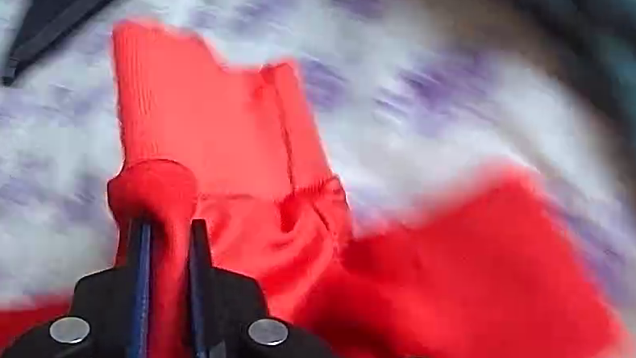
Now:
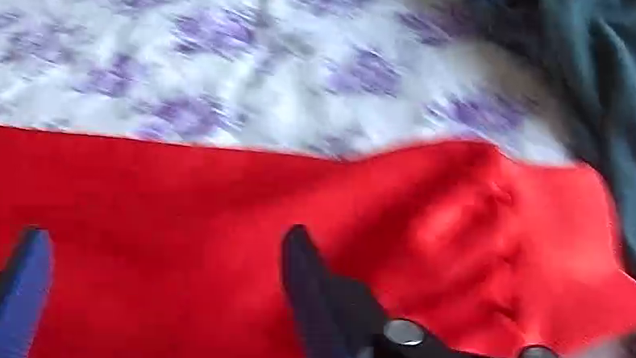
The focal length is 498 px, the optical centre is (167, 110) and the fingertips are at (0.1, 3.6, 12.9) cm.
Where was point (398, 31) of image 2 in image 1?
[332, 17]
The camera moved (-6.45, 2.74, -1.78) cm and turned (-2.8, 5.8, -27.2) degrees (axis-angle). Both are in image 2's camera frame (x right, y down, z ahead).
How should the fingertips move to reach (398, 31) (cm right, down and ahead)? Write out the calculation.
Same point in image 1: (332, 17)
Lens distortion: too large to triangulate
Depth by eye ~ 29.0 cm
Right of the camera ~ 14.7 cm
Down from the camera ~ -5.1 cm
Offset = (right, down, depth) - fingertips = (14.7, -5.1, 29.0) - (0.1, 3.6, 12.9) = (14.6, -8.7, 16.1) cm
Would the fingertips close on that exact spot? no
